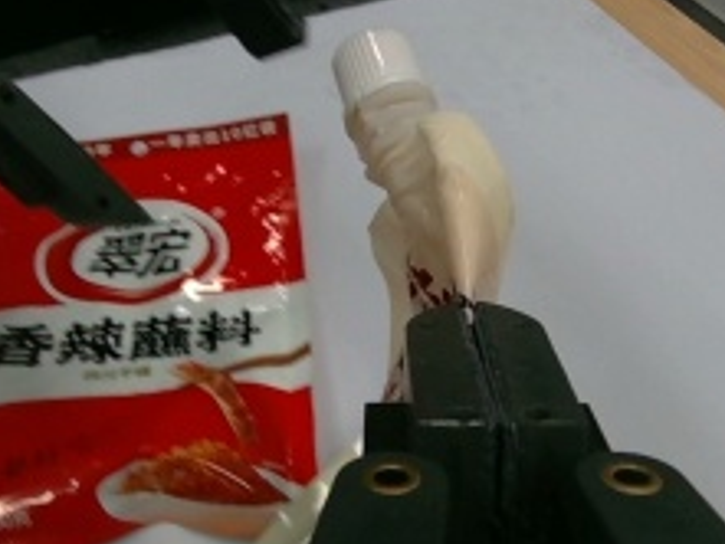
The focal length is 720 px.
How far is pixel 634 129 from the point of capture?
425 mm

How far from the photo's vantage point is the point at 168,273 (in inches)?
13.14

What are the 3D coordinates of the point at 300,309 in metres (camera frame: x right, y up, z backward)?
(-0.027, -0.017, -0.319)

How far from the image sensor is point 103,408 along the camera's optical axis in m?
0.274

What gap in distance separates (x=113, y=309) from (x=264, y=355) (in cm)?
7.4

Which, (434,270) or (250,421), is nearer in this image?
(434,270)

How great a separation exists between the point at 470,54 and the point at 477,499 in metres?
0.428

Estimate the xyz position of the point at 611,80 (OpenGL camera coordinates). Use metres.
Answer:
(0.160, 0.123, -0.456)

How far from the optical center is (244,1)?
197 mm

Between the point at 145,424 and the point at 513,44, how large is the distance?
346mm

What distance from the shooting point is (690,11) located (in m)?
1.582

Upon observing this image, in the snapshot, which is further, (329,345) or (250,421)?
(329,345)

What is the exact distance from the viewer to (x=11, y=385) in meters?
0.286

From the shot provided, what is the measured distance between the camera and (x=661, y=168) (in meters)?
0.403

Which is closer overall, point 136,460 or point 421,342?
point 421,342

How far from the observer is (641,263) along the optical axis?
356mm

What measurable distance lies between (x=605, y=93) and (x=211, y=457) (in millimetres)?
332

